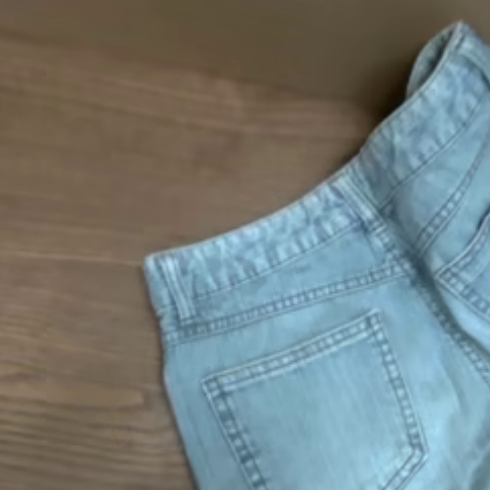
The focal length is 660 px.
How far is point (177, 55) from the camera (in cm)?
50.0
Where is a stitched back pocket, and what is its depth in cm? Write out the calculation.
Location: (312, 405)
Opposite edges: (243, 469), (410, 403)
Apparent size = √((410 - 243)² + (469 - 403)²) = 180 px
Physical size ≈ 12.8 cm
Depth = focal length · physical size / apparent size = 660 · 12.8 / 180 = 46.9 cm
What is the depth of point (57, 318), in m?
0.458
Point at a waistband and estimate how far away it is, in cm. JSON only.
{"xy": [460, 75], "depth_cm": 40.2}
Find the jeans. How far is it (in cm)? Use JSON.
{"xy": [482, 349], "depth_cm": 48.3}
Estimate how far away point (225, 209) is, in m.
0.497
